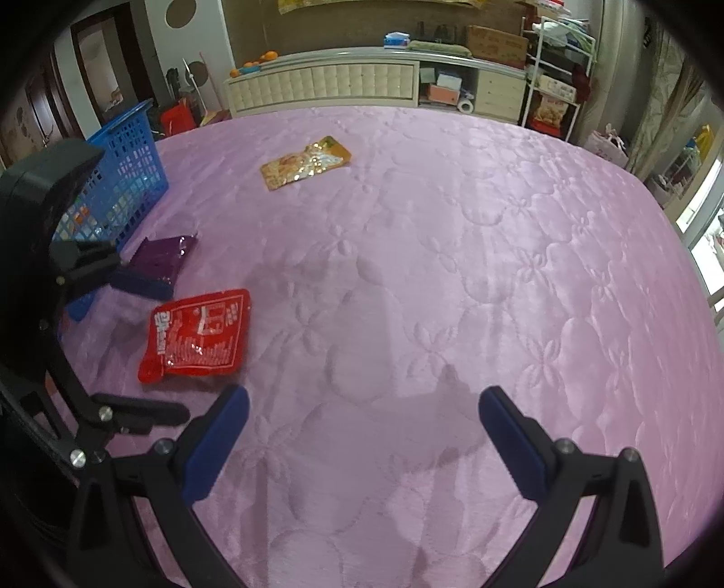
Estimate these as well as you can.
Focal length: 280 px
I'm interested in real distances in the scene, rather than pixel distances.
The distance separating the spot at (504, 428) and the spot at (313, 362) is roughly 11 centimetres.
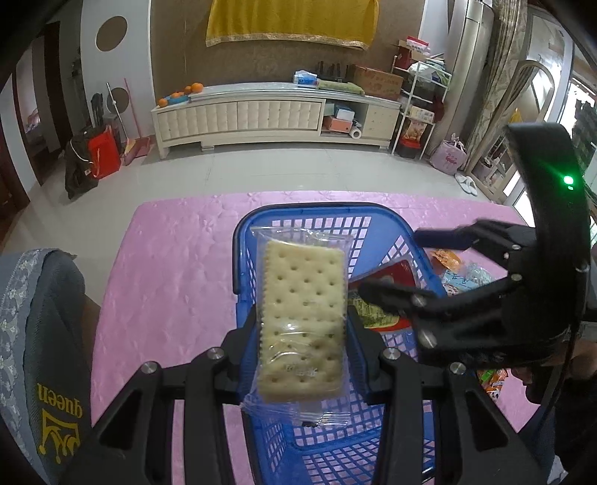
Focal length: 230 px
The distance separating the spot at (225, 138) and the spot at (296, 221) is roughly 140 centimetres.
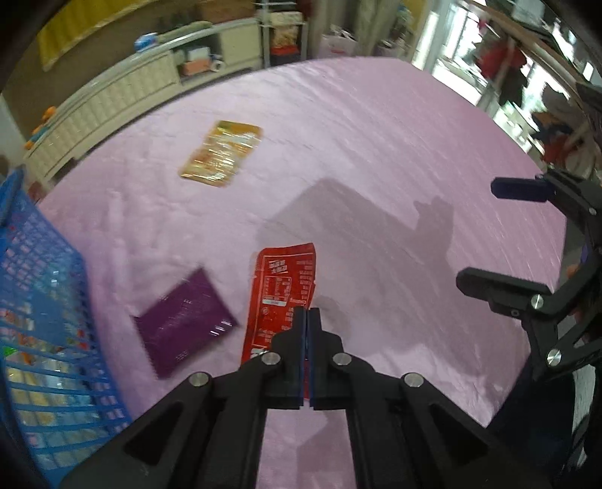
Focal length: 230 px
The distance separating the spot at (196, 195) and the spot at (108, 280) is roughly 13 centimetres.
